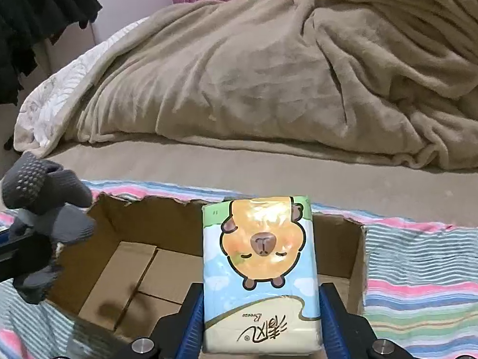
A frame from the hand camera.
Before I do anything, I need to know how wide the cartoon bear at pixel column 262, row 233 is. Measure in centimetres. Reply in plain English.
The span of the cartoon bear at pixel column 262, row 233 from edge to edge is 3.3 cm.
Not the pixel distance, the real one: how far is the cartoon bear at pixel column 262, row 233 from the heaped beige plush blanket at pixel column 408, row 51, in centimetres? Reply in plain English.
In the real scene, the cartoon bear at pixel column 262, row 233 and the heaped beige plush blanket at pixel column 408, row 51 are separated by 37.6 cm, point to point.
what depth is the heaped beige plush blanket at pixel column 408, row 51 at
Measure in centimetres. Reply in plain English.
The camera sees the heaped beige plush blanket at pixel column 408, row 51 at a depth of 32.8 cm.
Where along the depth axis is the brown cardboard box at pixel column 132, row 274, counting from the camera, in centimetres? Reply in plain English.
In camera coordinates, the brown cardboard box at pixel column 132, row 274 has a depth of 27.5 cm.
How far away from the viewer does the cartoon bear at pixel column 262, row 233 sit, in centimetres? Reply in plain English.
The cartoon bear at pixel column 262, row 233 is at a depth of 11.5 cm.
